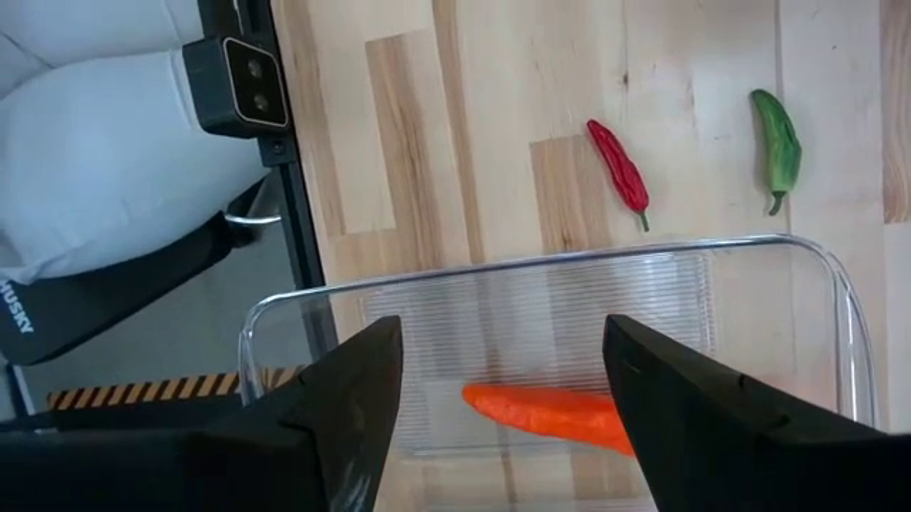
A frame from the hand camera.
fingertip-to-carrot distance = 185 mm
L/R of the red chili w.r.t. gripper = right
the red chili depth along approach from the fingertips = 155 mm
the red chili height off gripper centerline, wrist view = up by 12 mm
